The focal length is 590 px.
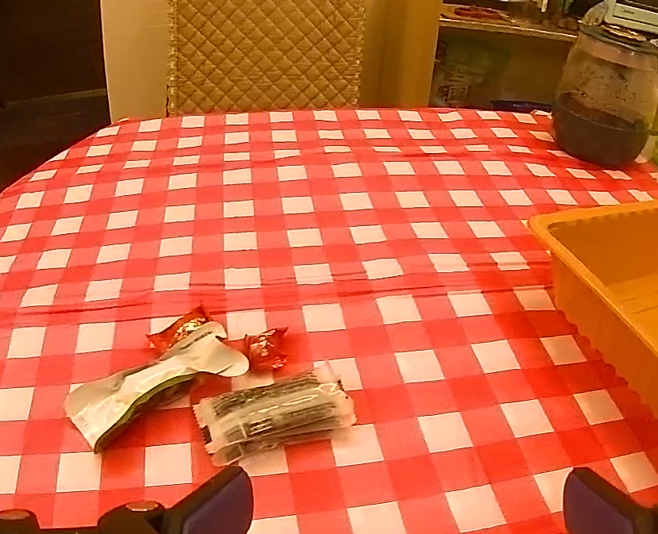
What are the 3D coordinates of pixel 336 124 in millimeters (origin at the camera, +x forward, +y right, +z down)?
(708, 7, -174)

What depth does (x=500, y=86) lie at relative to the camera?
1520mm

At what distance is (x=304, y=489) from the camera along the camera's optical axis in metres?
0.304

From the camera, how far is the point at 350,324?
0.413m

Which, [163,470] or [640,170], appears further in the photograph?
[640,170]

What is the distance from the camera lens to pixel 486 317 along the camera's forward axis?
421 millimetres

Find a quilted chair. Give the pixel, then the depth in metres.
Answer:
(267, 21), 1.188 metres

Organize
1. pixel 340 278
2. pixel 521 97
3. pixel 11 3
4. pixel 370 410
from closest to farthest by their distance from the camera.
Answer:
pixel 370 410, pixel 340 278, pixel 521 97, pixel 11 3

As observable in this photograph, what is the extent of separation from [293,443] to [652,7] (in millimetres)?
1336

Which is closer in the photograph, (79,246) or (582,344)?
(582,344)

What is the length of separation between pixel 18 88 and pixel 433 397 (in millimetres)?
3243

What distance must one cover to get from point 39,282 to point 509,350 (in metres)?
0.368

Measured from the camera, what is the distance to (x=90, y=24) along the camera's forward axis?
105.58 inches

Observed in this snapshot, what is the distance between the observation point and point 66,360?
37.7 centimetres

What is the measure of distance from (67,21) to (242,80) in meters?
2.042

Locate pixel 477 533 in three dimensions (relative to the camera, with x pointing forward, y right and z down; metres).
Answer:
(0.279, 0.075, 0.138)

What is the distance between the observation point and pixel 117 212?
0.533 meters

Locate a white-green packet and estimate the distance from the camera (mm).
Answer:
(148, 386), 331 mm

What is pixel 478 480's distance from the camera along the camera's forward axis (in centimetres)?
30.8

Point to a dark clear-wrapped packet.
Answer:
(275, 414)
